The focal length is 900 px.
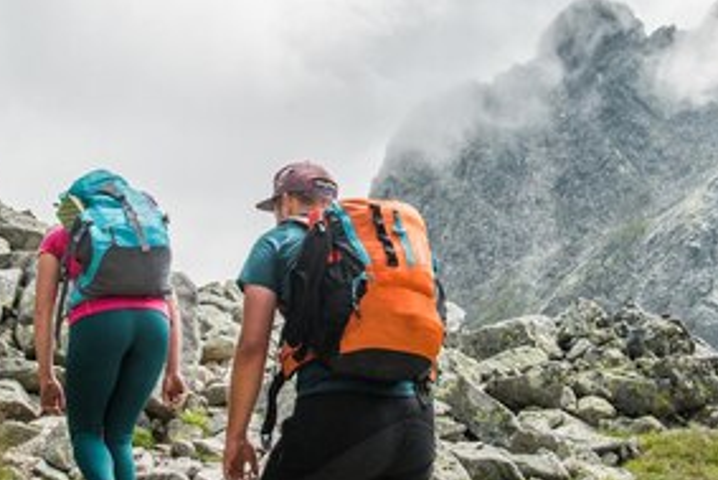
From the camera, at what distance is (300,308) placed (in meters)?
4.61

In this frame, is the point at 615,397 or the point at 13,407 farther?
the point at 615,397

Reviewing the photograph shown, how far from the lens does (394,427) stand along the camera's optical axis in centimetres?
459

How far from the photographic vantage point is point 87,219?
6683mm

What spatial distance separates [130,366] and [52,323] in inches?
30.8

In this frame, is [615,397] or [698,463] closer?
[698,463]

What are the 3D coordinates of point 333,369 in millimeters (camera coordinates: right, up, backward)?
(-130, -664, -4566)

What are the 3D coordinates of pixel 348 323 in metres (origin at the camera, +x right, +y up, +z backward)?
(-0.05, -0.43, -4.54)

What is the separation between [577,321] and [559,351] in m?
3.56

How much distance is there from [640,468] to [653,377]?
871 centimetres

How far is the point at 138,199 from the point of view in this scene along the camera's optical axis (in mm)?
7055

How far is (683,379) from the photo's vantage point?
23417 mm

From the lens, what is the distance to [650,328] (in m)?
28.2

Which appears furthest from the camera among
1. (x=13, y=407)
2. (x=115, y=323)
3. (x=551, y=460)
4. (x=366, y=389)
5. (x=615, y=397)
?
(x=615, y=397)

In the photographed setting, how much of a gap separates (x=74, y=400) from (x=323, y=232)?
2968mm

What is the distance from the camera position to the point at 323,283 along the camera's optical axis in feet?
15.2

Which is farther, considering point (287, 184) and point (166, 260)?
point (166, 260)

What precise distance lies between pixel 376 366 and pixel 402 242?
2.23 feet

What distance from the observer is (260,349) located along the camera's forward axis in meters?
4.83

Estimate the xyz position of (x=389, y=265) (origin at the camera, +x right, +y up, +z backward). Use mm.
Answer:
(158, -136, -4665)

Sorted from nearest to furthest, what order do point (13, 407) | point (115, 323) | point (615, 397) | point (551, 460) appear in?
point (115, 323) < point (13, 407) < point (551, 460) < point (615, 397)

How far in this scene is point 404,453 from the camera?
466 cm

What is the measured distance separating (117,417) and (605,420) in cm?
1574
